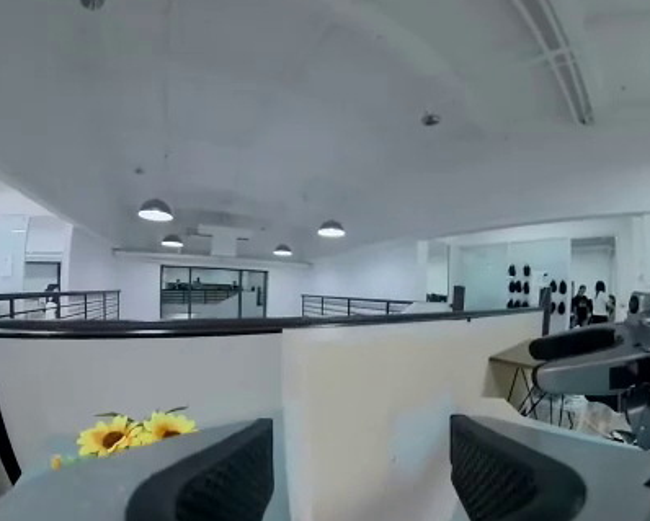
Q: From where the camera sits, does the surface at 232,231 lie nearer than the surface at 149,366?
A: No.
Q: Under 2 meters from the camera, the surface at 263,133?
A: No.
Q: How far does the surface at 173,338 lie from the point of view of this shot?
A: 0.53 meters.
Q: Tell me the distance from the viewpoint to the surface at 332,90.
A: 2.93 meters.
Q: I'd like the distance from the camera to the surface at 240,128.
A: 3.68 meters.
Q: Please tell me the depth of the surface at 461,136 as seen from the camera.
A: 3.39 meters.
